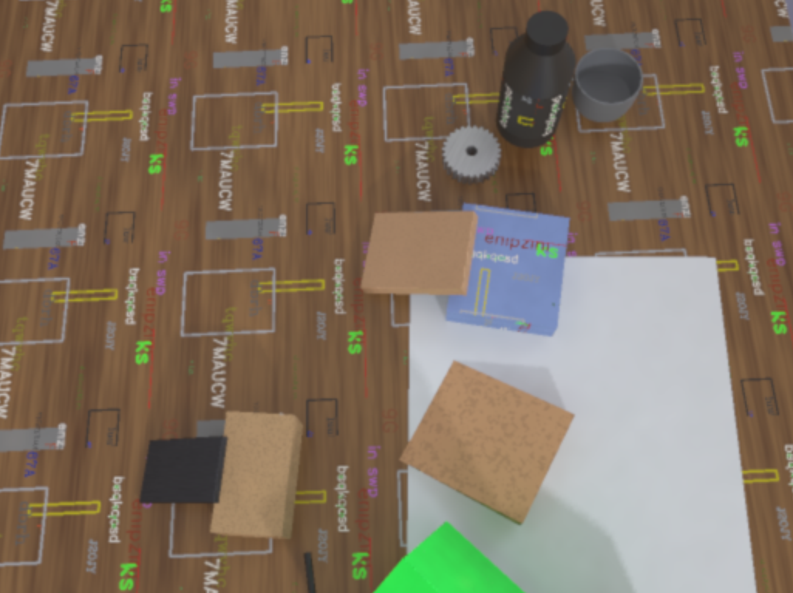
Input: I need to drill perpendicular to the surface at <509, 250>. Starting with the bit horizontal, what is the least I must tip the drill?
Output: 90 degrees
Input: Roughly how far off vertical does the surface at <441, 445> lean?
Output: 78 degrees
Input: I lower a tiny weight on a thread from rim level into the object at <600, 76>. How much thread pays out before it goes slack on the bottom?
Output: 2.8 centimetres
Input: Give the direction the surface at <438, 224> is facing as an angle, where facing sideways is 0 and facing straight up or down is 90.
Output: 70 degrees
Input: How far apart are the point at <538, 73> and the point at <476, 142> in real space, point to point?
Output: 9.2 centimetres
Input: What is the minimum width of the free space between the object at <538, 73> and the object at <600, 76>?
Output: 1.4 centimetres
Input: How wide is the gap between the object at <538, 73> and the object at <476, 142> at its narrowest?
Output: 1.1 centimetres
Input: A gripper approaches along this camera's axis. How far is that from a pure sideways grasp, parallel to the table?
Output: 70 degrees
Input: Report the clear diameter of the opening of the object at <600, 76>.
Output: 5.3 centimetres
